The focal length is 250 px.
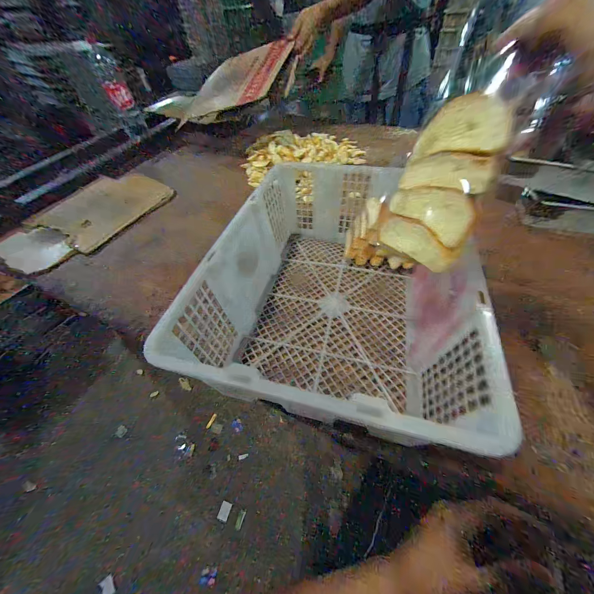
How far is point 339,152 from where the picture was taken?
2.791 feet

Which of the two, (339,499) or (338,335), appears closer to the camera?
(339,499)

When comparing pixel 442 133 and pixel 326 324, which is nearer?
pixel 442 133

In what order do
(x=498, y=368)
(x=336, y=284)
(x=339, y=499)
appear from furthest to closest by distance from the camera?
(x=336, y=284) → (x=339, y=499) → (x=498, y=368)

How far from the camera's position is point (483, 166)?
0.614ft

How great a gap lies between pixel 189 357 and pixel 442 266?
301mm

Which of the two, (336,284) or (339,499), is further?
(336,284)

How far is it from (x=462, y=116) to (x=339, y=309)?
0.323 meters

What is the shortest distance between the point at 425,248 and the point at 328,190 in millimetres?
364

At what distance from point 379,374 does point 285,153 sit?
2.350 feet

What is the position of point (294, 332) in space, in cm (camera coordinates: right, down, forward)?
(-0.5, 6.3, 44.4)

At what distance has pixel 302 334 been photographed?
1.446 ft

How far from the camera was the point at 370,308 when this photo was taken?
0.471m

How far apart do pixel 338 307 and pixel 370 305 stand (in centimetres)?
6.2

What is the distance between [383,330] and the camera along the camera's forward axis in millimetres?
439

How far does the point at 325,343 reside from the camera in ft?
1.394

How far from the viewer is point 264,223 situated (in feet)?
1.585

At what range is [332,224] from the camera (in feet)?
1.912

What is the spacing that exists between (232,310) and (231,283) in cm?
4.5

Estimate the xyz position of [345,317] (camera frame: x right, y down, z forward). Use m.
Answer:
(0.089, 0.037, 0.458)

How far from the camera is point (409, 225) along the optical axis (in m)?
0.237

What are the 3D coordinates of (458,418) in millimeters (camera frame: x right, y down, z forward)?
(167, 126, 258)

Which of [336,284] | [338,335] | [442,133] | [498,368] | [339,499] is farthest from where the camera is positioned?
[336,284]
